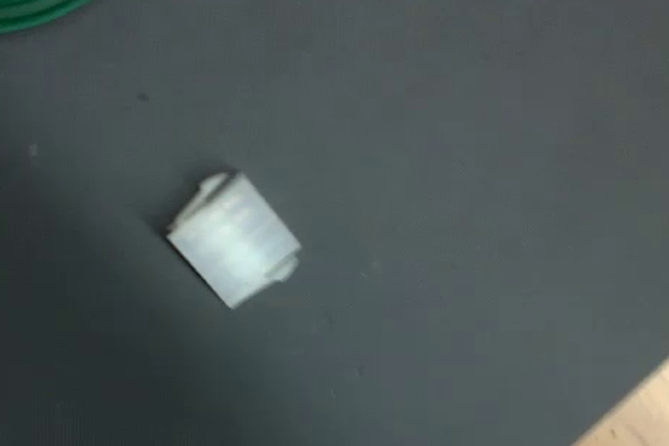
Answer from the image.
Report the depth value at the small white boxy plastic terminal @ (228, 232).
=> About 22.8 centimeters from the camera.
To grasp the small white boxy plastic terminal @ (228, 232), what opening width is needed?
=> Maybe 3.0 centimeters.
